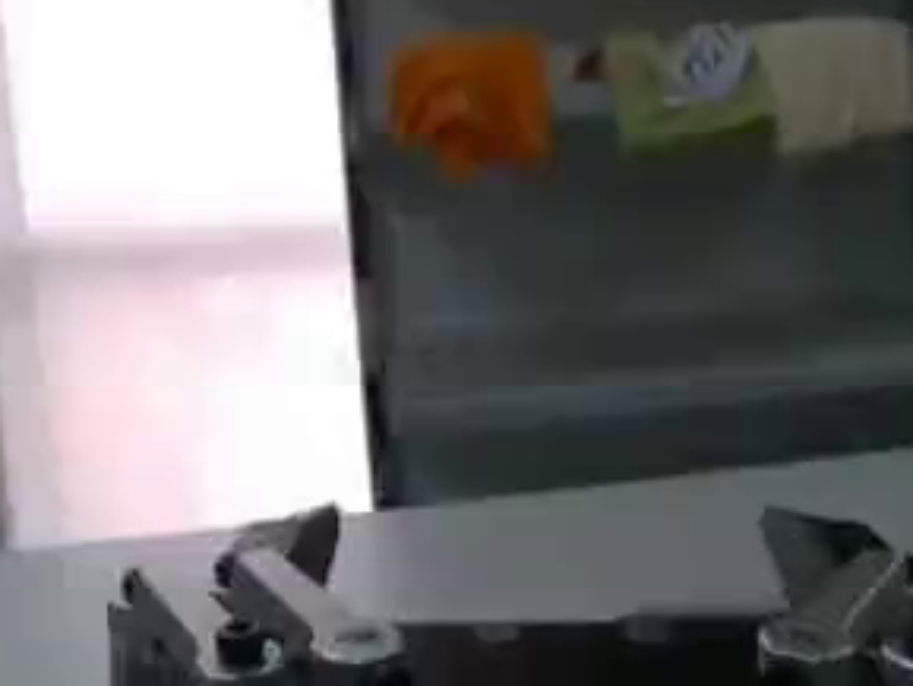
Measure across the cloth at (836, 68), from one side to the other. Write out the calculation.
Actual size: about 15.4 cm
Edges: (827, 19), (851, 143)
Apparent size = sqrt((851 - 827)^2 + (143 - 19)^2) = 126 px
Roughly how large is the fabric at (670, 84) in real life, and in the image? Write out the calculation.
Actual size: about 17.8 cm
Edges: (615, 98), (756, 64)
Apparent size = sqrt((756 - 615)^2 + (98 - 64)^2) = 145 px
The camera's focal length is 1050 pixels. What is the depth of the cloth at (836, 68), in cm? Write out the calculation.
Distance from the camera = focal length * actual size / apparent size = 1050 * 15.4 / 126 = 128.3 cm
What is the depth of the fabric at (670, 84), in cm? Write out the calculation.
Distance from the camera = focal length * actual size / apparent size = 1050 * 17.8 / 145 = 128.9 cm
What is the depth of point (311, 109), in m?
1.737
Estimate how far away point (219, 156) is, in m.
1.740
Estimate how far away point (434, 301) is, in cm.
158.7
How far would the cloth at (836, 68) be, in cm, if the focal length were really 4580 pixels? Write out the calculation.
Distance from the camera = focal length * actual size / apparent size = 4580 * 15.4 / 126 = 559.8 cm
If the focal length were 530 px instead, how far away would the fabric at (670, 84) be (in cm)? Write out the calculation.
Distance from the camera = focal length * actual size / apparent size = 530 * 17.8 / 145 = 65.1 cm
